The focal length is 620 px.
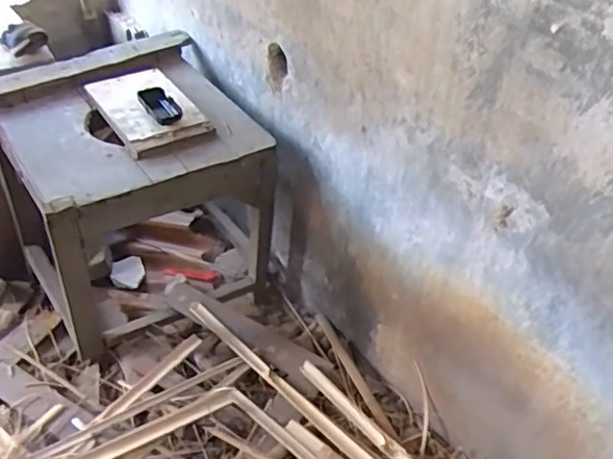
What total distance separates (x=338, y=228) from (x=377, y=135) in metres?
0.26

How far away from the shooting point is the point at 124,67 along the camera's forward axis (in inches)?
48.22

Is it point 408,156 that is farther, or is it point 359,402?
point 359,402

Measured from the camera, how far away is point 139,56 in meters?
1.26

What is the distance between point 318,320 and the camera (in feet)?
4.33

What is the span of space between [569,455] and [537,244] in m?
0.33

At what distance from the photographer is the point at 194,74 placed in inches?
49.55

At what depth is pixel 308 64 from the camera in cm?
104.3

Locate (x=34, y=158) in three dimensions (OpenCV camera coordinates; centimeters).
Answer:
(-47.6, -12.4, 107.4)

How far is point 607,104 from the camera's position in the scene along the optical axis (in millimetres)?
653

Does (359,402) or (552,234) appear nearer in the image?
(552,234)

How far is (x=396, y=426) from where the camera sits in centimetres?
114.6

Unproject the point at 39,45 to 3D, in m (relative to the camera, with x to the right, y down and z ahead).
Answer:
(-0.523, -0.360, 1.199)

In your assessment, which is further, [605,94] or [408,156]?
[408,156]

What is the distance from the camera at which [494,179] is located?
81.1 cm

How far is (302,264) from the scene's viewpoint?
132.4 centimetres

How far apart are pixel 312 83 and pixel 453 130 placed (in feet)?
0.94

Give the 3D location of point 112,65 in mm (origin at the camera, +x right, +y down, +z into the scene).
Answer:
(-385, -327, 1225)

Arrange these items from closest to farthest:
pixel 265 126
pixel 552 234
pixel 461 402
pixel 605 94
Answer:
pixel 605 94
pixel 552 234
pixel 461 402
pixel 265 126

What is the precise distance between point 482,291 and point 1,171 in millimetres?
931

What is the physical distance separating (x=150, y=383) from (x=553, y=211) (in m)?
0.76

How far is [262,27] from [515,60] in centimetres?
51.6

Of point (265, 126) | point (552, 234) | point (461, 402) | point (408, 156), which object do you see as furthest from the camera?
point (265, 126)
